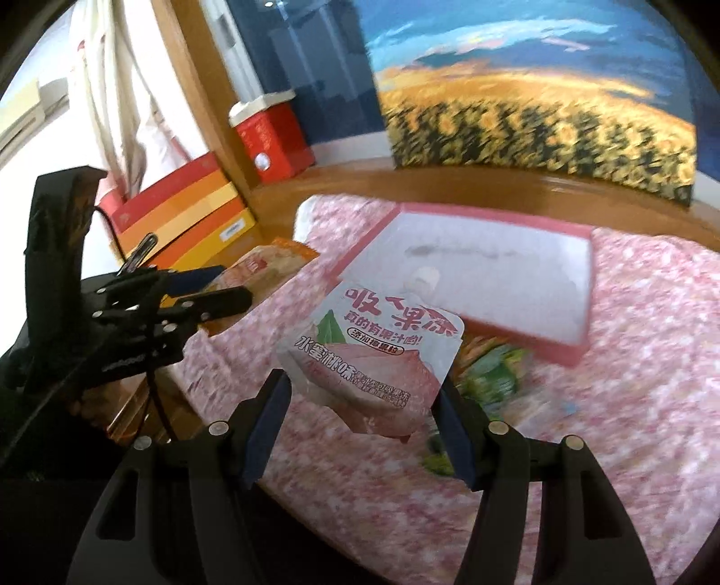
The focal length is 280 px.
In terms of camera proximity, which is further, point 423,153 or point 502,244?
point 423,153

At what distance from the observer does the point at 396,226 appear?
16.19 inches

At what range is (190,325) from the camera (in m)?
0.135

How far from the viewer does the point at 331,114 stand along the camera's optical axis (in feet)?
1.752

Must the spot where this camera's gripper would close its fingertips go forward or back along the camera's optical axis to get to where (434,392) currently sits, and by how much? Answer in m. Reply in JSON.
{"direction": "back", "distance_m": 0.030}

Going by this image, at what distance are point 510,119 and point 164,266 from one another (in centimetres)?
76.8

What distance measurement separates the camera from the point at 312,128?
58.7 cm

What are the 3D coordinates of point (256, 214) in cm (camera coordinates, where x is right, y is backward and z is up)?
(-29.3, -71.2, 24.4)

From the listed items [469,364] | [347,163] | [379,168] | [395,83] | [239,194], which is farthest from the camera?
[239,194]

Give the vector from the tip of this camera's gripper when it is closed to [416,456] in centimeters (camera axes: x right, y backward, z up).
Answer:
(4.0, -5.0, -7.8)

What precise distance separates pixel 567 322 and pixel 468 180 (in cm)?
23.4

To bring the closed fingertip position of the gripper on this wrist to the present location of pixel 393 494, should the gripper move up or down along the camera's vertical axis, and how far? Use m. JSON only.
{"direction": "down", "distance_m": 0.100}

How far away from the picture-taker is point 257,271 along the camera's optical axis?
184mm

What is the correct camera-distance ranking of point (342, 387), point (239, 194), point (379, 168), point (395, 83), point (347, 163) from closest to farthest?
1. point (342, 387)
2. point (395, 83)
3. point (379, 168)
4. point (347, 163)
5. point (239, 194)

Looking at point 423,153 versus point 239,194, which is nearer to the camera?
point 423,153

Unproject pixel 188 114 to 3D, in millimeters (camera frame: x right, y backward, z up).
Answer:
(-550, -602, 600)

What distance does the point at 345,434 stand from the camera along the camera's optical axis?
0.209 metres

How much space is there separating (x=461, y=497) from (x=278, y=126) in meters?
0.715

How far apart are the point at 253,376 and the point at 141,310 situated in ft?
0.607

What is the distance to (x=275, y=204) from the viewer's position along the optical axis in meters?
0.634

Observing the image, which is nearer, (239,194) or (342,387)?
(342,387)

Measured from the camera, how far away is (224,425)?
72mm

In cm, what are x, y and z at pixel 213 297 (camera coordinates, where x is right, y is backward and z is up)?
(-9.2, -15.6, 0.3)

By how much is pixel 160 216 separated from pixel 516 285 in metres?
0.740

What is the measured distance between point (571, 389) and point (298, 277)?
0.360 metres

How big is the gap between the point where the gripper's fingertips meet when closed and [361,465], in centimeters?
10.3

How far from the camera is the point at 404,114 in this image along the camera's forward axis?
0.351m
